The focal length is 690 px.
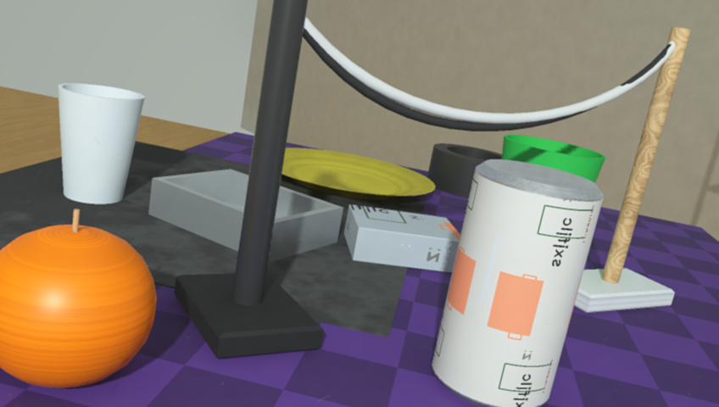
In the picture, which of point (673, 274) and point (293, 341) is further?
point (673, 274)

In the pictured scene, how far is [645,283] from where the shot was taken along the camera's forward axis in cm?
57.4

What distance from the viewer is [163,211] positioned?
55.9cm

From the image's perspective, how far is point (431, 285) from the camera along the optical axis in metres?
0.527

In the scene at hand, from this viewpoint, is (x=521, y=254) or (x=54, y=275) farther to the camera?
(x=521, y=254)

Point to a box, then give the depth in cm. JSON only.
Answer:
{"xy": [401, 238], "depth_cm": 54.5}

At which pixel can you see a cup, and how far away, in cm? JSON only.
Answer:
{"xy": [97, 140], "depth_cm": 55.0}

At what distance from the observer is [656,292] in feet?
1.834

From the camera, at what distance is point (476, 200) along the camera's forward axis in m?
0.351

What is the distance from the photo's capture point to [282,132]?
37.2 centimetres

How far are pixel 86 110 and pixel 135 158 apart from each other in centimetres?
20.7

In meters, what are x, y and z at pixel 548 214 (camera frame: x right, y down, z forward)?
(0.090, 0.005, 0.330)

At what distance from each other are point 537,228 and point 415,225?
24.6 cm

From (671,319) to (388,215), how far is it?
0.240 metres

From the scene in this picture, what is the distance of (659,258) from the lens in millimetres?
730

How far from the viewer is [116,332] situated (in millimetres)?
293

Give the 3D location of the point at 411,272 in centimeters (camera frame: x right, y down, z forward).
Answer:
(4.1, 5.5, 54.7)

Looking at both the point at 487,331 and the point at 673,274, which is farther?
the point at 673,274

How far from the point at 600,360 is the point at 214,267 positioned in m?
0.265

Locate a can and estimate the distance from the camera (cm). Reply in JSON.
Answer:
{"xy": [515, 282], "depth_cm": 33.9}

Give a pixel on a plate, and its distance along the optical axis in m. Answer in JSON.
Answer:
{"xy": [352, 175], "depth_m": 0.837}
